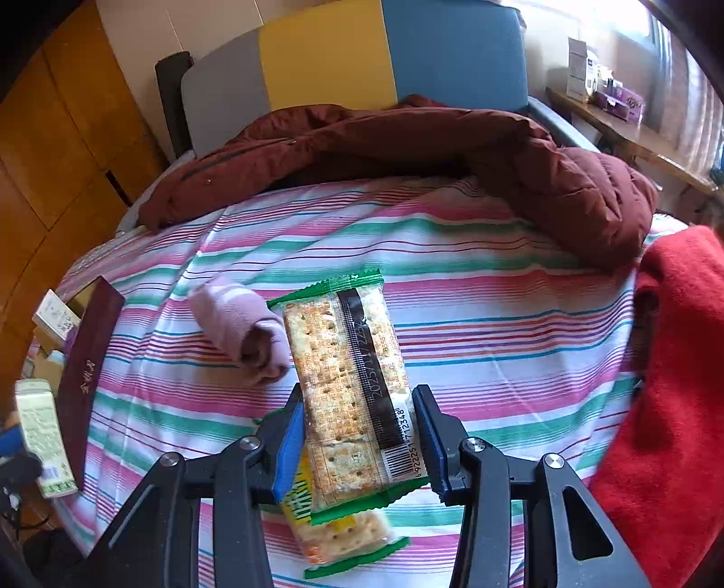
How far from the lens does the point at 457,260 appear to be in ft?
0.704

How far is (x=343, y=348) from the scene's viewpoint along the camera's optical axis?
0.369 ft

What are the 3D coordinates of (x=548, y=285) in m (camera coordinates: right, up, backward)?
(0.149, 0.025, -0.185)

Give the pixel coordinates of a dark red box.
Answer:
(86, 376)

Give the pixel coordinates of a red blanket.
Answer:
(670, 385)

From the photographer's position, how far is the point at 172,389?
19.0 centimetres

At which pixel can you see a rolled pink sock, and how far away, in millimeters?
[240,326], 163 millimeters

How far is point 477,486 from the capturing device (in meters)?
0.058

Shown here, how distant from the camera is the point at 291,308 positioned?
0.121m

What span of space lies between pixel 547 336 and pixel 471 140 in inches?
7.19

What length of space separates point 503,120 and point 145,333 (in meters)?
0.409

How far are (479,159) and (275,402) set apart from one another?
0.277m

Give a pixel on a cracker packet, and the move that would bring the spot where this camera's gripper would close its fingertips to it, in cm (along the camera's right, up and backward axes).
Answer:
[349,385], offset (-0.6, 1.0, 2.4)

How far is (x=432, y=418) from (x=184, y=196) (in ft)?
1.282

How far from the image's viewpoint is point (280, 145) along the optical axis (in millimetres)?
293

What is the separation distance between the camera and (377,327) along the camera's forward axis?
12.0 centimetres

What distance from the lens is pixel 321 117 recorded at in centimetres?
35.5

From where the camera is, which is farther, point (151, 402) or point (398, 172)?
point (398, 172)

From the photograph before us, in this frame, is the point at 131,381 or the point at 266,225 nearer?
the point at 131,381

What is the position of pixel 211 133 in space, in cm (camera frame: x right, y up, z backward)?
(-51.9, 64.0, -70.8)

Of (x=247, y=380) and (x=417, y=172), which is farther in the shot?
(x=417, y=172)
